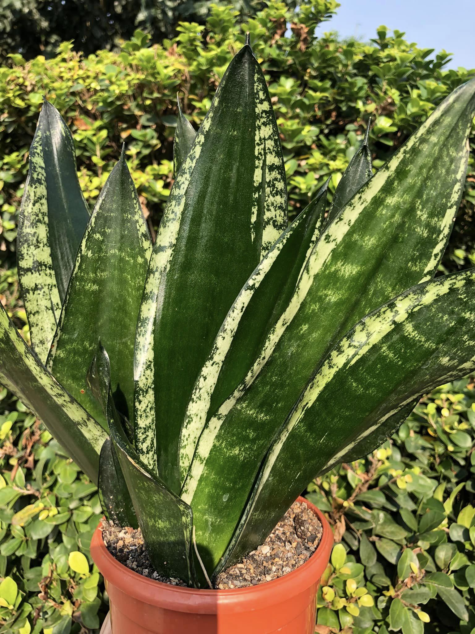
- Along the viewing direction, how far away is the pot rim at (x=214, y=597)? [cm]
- It's roughly 37.8 cm from the lens.
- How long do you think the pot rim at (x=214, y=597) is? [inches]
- close to 5.3 in
